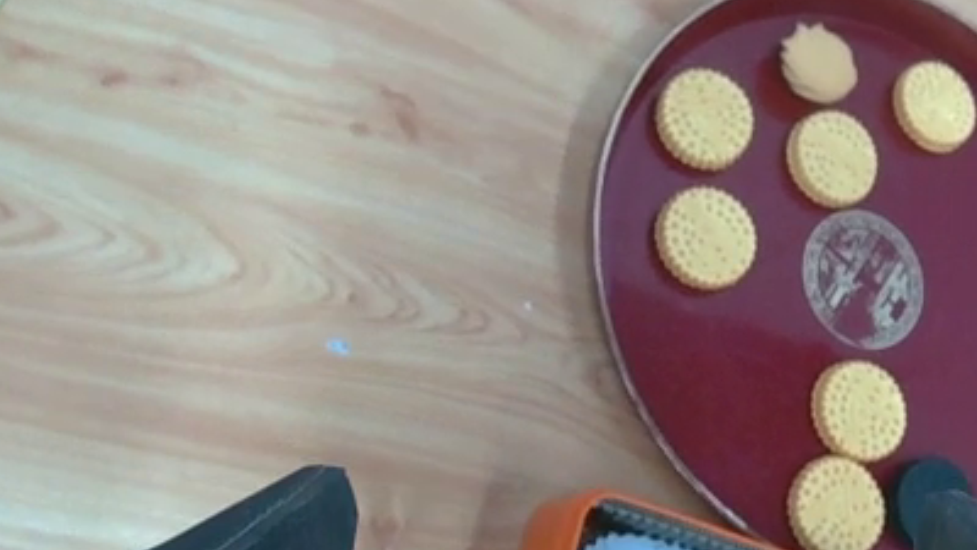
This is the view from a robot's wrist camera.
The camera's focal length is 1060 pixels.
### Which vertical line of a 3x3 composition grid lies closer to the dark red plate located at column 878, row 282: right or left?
Right.

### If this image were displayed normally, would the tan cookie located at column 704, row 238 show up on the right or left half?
Right.

